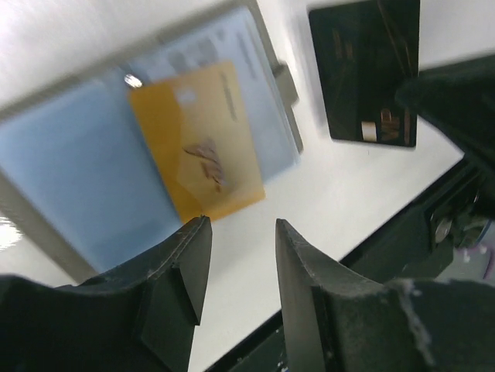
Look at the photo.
Toward the dark credit card at pixel (365, 40), the gold card at pixel (191, 116) must move in the image in this vertical direction: up.
Taking the gold card at pixel (191, 116) as reference, the dark credit card at pixel (365, 40) appears on the right side in the photo.
